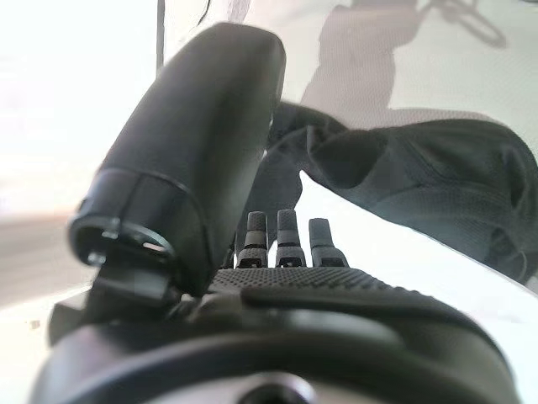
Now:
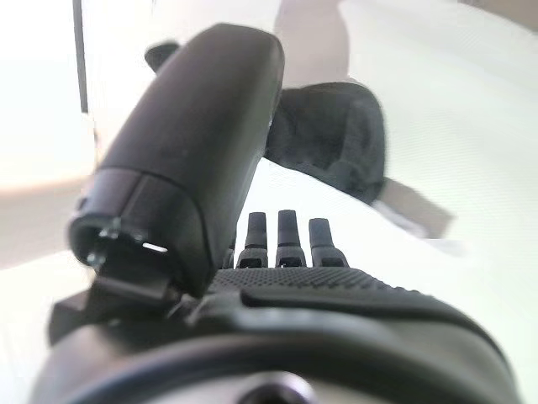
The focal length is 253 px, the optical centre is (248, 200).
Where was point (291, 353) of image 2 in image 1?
on the gripper
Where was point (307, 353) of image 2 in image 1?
on the gripper
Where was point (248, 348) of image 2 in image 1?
on the gripper
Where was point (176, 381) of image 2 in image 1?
on the gripper
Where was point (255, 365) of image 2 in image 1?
on the gripper
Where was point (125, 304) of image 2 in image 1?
on the gripper
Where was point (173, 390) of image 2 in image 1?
on the gripper
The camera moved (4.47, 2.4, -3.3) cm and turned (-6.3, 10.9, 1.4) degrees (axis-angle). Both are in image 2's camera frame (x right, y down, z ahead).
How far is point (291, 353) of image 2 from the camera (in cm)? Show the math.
Same point in image 1: it moves with the camera, so can't triangulate
Estimated depth ≈ 4.5 cm
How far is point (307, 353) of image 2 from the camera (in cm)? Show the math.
Same point in image 1: it moves with the camera, so can't triangulate
Estimated depth ≈ 4.5 cm
